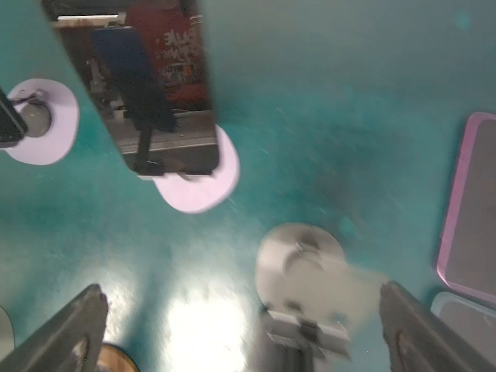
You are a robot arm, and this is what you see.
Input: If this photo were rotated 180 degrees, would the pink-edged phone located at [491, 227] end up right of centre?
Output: no
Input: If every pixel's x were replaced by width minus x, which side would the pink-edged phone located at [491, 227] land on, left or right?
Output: left
